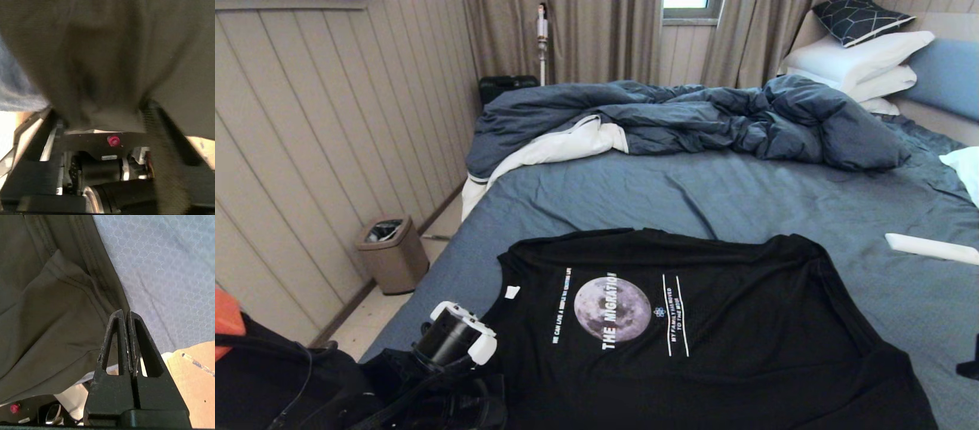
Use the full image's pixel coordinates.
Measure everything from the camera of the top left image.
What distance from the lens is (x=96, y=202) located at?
0.349 meters

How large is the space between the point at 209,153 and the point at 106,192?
875 millimetres

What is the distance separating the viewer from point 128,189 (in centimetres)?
38.2

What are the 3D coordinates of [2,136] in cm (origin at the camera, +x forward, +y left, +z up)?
(60.8, 34.6, -9.7)

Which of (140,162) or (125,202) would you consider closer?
(125,202)

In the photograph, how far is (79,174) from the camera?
0.519 m

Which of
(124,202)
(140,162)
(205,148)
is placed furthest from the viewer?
(205,148)

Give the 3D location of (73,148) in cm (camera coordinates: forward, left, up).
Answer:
(45.8, 8.3, -9.7)

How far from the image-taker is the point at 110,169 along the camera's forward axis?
1.739 ft

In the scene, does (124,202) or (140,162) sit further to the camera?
(140,162)

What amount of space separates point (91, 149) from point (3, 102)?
0.373 meters

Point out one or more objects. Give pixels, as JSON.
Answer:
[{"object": "garment", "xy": [137, 59]}]

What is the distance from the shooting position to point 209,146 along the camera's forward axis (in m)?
1.034

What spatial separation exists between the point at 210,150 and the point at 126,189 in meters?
0.836

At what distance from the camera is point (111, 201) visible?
0.349 m

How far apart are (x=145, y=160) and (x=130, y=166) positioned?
0.052 metres

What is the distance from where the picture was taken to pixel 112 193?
0.366m

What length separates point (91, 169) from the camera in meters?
0.511
